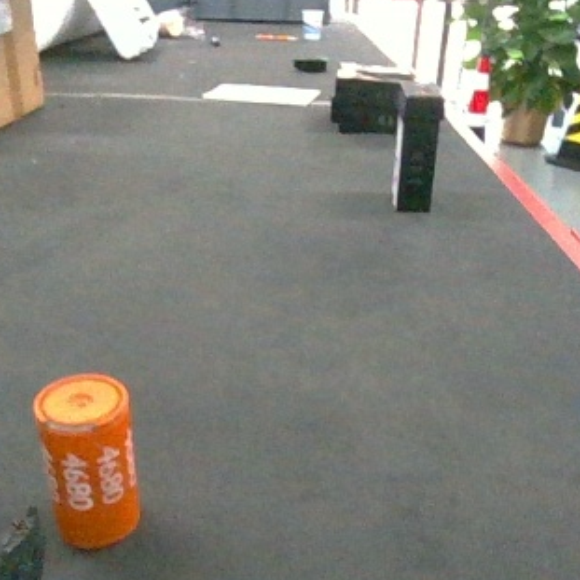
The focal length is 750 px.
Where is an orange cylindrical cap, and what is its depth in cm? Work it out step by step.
Position in the image: (82, 409)
Endpoints: (77, 376), (101, 546)
Apparent size = √((101 − 77)² + (546 − 376)²) = 172 px
True size ≈ 9.0 cm
Depth = focal length × true size ÷ apparent size = 750 × 9.0 ÷ 172 = 39.2 cm
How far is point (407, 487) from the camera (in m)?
0.445
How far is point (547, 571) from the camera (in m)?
0.390
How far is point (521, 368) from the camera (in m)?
0.579
